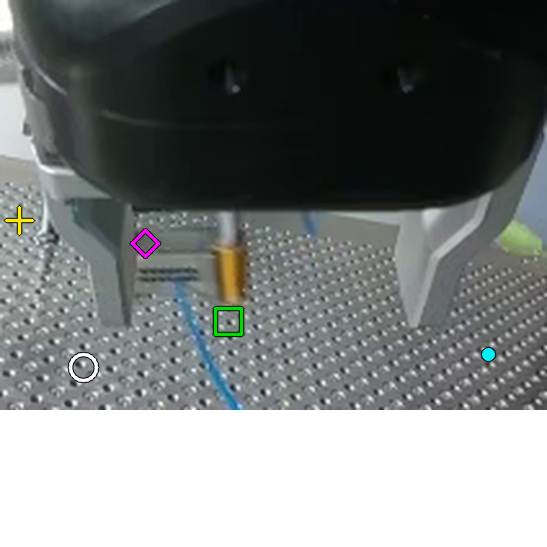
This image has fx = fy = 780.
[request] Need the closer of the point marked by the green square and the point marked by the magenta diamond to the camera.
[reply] point marked by the magenta diamond
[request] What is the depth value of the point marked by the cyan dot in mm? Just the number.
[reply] 624
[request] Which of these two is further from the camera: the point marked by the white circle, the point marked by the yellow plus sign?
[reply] point marked by the yellow plus sign
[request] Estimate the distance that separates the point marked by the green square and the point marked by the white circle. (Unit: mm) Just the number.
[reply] 129
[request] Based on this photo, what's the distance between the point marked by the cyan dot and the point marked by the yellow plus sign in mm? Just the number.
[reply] 396
